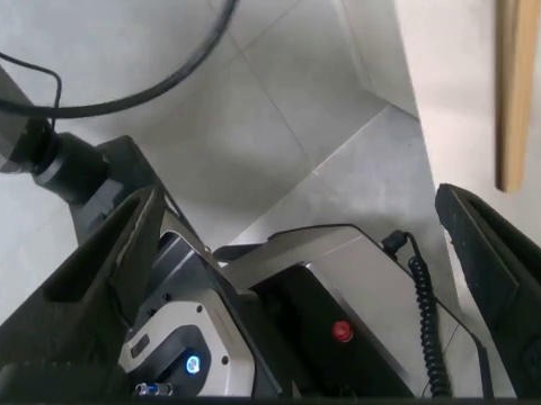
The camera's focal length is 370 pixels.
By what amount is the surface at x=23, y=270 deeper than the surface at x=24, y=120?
Around 31.9 centimetres.

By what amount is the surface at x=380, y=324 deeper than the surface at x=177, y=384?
Around 13.2 centimetres.

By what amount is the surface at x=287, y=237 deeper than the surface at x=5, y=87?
Around 26.8 centimetres.

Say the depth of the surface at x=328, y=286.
Around 56.9 centimetres.

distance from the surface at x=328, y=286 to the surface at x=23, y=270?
Around 62.3 centimetres.

